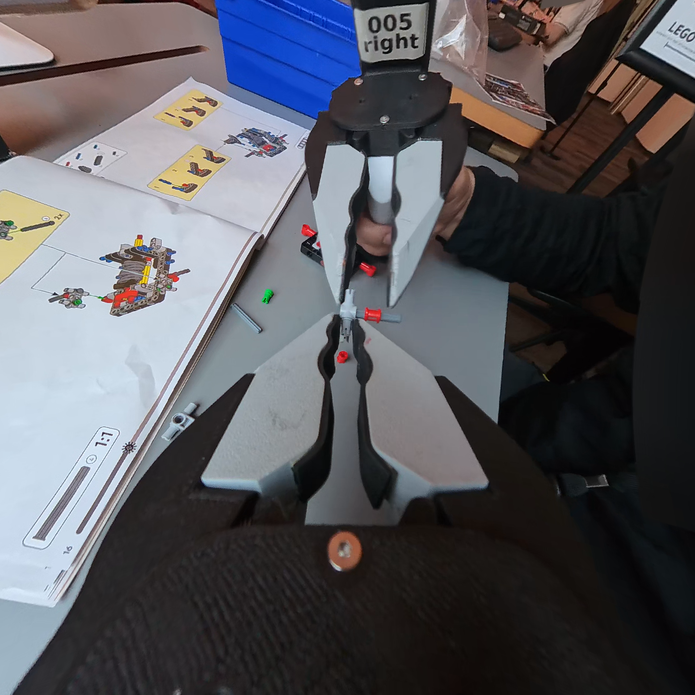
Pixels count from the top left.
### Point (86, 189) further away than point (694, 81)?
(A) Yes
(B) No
B

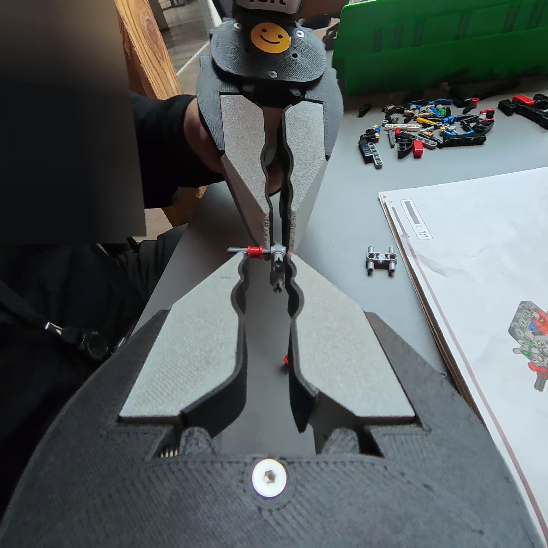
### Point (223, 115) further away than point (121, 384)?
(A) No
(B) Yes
B

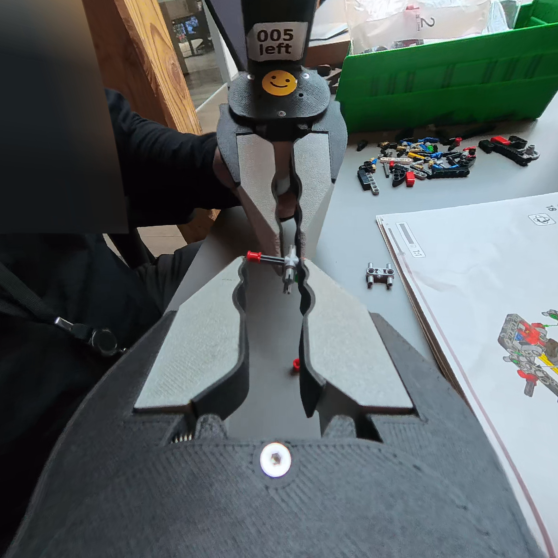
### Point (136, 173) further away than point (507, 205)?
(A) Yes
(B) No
A

